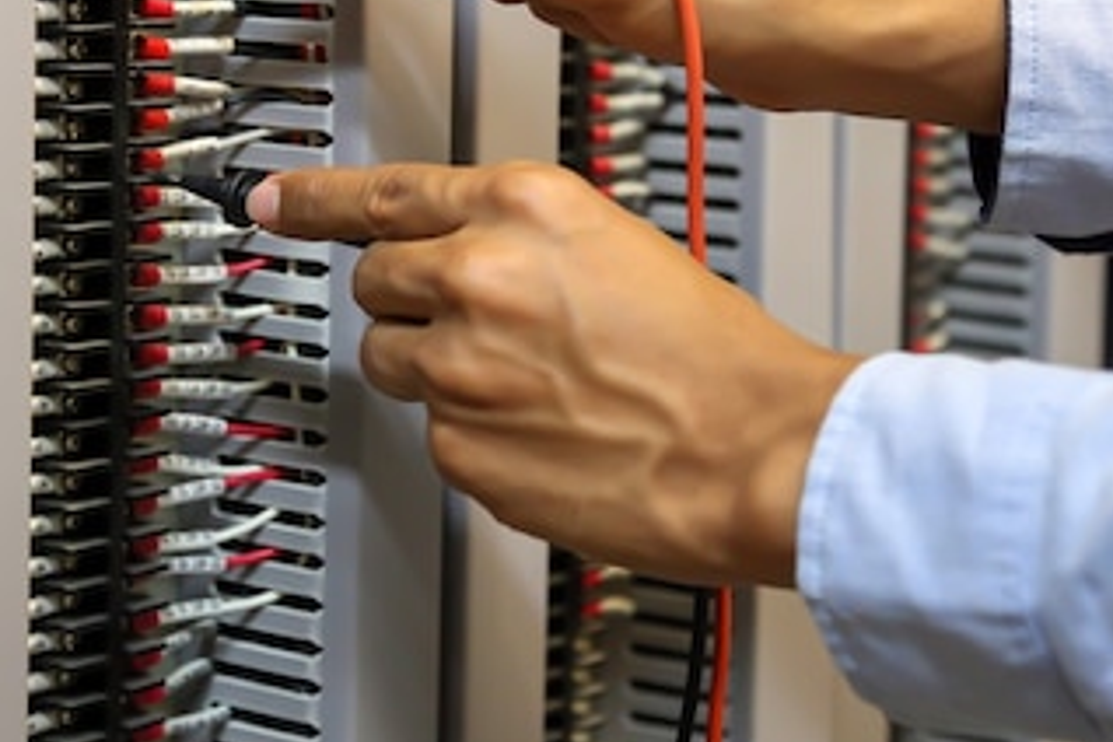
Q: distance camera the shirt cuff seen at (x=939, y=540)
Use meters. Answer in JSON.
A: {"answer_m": 0.978}
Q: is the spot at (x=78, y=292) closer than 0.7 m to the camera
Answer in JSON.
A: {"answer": false}
